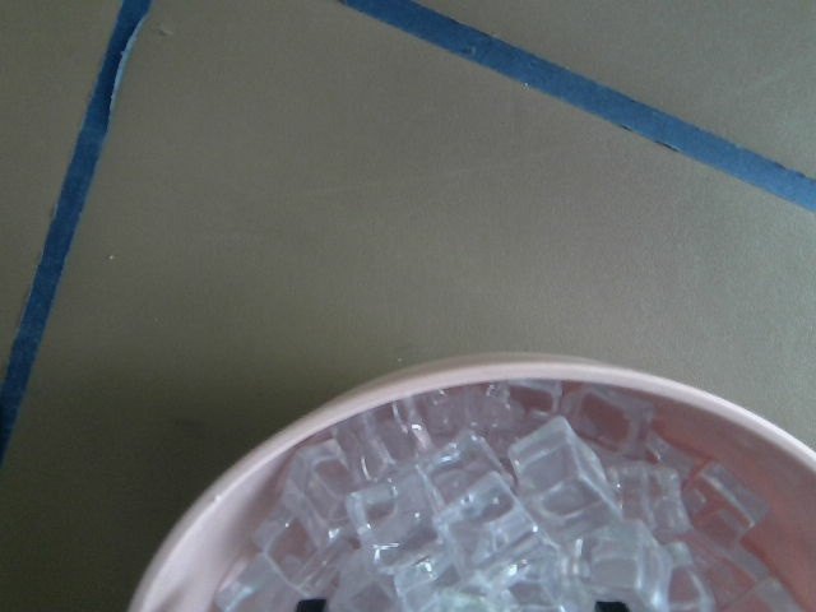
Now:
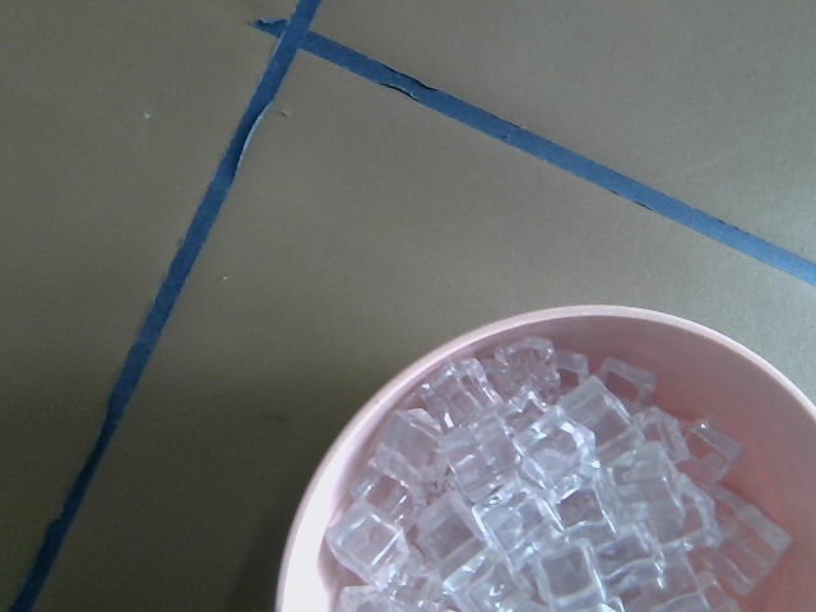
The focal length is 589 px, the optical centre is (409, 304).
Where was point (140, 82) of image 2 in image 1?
out of view
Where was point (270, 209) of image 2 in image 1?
[159, 167]
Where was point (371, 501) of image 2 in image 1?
[274, 557]
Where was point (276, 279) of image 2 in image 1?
[174, 258]
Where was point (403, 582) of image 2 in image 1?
out of view
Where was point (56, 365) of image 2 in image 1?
out of view
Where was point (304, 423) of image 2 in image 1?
[223, 430]
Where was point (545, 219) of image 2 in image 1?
[525, 170]
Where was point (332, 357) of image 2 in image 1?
[250, 353]
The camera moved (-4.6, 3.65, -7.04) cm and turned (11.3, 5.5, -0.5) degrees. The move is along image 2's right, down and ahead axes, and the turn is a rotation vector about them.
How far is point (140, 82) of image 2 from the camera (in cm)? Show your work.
In image 1: out of view, so can't triangulate
Depth by eye: about 28.0 cm
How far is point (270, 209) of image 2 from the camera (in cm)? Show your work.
In image 1: (159, 167)
Lens distortion: small
With the camera's turn undone = (159, 167) rotated by (-11.3, -5.5, 0.5) degrees = (98, 280)
Shift in x = 98 - 270 = -172 px
Pixels from centre = 98 - 409 = -311 px
Depth = (focal length * move right - pixels from centre * move ahead) / shift = (589 * (-4.6) - (-311) * (-7.04)) / (-172) = (-2709.4 - 2189.44) / (-172) = -4898.84 / (-172) = 28.5 cm
